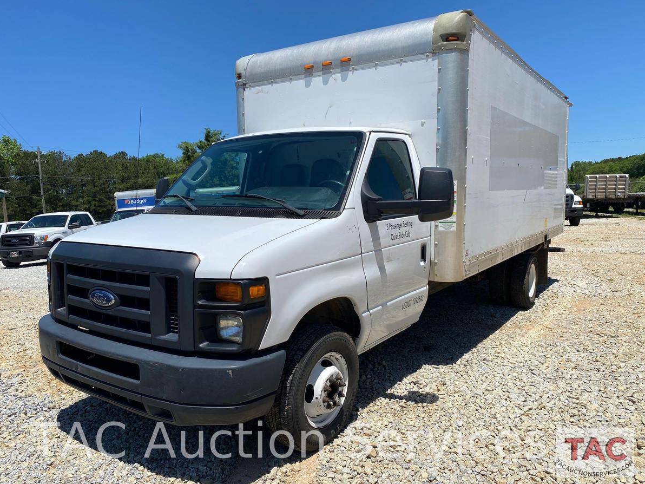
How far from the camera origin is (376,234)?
3807mm

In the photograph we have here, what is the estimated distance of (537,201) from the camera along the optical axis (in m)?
7.27

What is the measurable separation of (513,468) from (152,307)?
260 centimetres

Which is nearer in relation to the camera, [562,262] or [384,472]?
[384,472]

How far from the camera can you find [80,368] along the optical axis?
3.18 m

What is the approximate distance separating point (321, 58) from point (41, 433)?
14.1ft

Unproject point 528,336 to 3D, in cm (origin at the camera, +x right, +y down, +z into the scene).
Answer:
(261, 120, 614)

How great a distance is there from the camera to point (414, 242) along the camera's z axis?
14.3ft

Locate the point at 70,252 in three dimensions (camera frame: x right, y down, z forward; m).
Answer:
(-1.74, 0.07, 3.34)

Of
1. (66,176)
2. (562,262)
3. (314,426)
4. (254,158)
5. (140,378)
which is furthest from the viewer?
(66,176)

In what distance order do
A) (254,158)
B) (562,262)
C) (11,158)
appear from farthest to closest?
(11,158) > (562,262) > (254,158)

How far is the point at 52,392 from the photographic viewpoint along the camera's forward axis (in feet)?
14.9

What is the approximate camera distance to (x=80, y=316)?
10.9 ft

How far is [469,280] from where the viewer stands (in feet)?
20.6

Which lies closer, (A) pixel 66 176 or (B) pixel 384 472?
(B) pixel 384 472

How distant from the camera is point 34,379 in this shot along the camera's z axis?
4.87 m

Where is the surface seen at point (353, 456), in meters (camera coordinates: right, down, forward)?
(0.22, 1.51, 3.40)

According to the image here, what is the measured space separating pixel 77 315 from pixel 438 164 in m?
3.33

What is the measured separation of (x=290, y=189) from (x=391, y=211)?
0.82m

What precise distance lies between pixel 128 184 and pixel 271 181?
111ft

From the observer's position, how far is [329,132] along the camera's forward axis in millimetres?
4106

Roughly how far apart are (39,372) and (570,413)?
5.13 m

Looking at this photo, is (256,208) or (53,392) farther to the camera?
(53,392)
